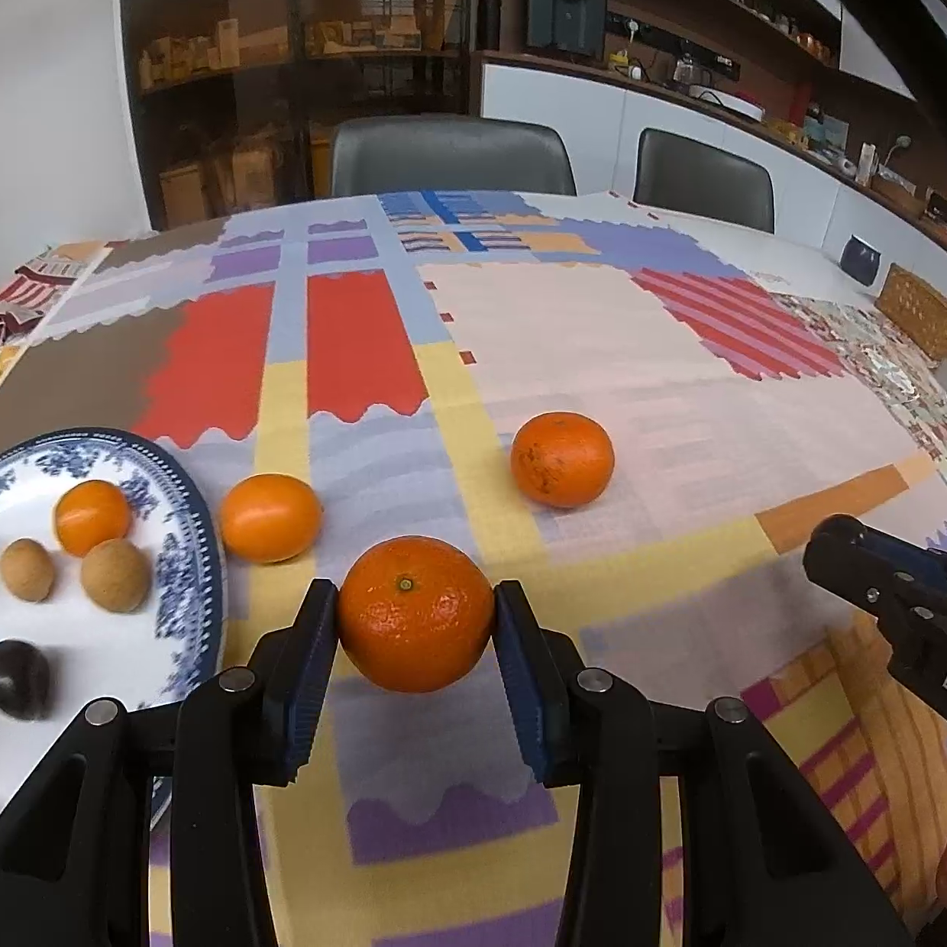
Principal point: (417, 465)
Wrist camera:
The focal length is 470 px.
Prompt: xyz of the mandarin relative to the camera, in centimeters, axes x right, y down, z forward.
Response: [0.1, 3.2, 9.6]

